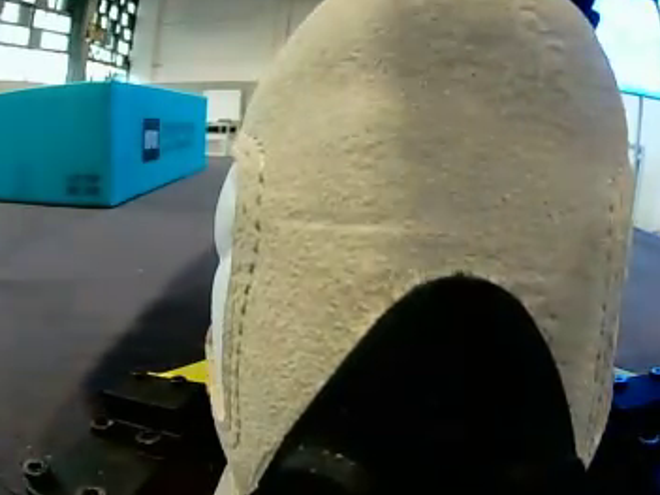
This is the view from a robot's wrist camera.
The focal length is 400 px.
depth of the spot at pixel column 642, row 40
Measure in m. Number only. 1.373
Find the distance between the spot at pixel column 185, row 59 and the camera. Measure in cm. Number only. 603.3
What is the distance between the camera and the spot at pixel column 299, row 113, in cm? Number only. 5.1
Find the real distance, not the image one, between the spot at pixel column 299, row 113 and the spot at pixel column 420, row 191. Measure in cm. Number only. 1.9
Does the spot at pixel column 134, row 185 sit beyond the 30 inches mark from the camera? no
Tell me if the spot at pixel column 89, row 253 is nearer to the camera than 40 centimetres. yes
